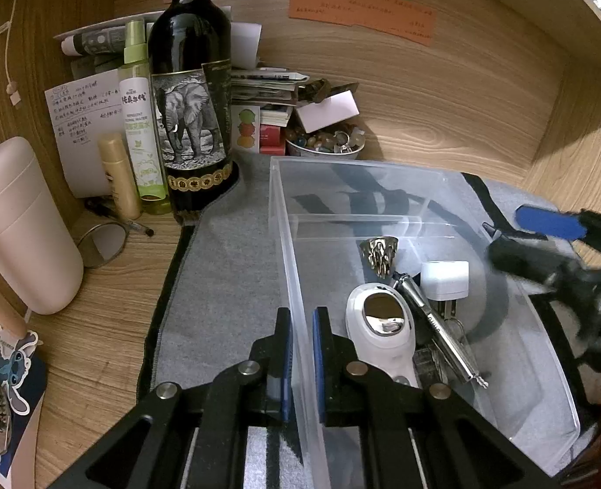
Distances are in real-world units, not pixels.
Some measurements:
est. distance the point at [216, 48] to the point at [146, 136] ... 11.1 cm
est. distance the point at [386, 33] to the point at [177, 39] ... 28.9 cm
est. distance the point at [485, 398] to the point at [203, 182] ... 30.2 cm
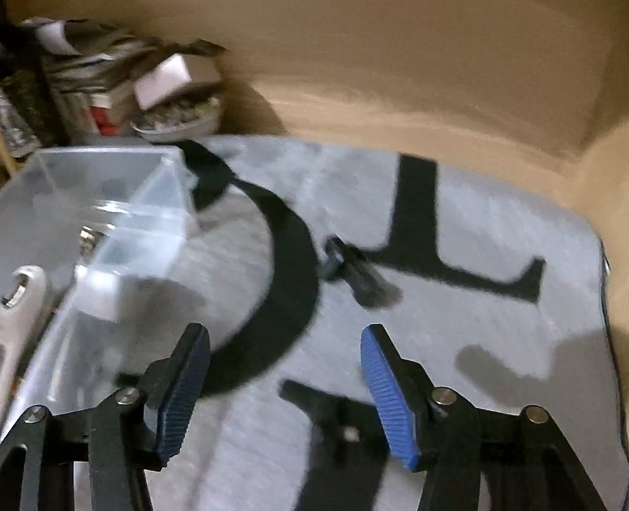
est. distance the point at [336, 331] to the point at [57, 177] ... 27.8 cm
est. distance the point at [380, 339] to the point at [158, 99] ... 32.9 cm
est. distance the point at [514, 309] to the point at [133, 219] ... 27.1 cm
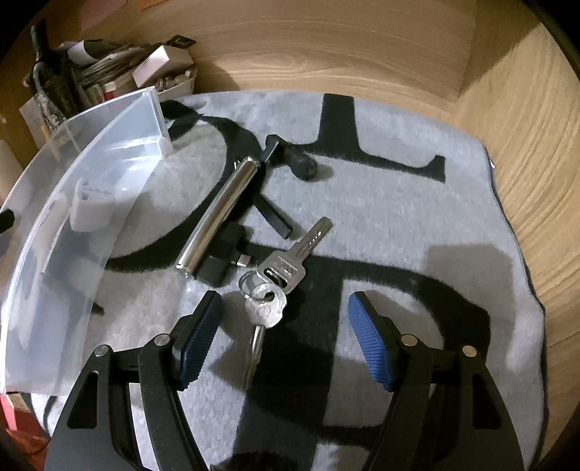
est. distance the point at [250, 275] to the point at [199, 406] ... 8.2 cm
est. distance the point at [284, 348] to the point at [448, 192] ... 19.7 cm
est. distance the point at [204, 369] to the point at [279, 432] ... 5.2 cm
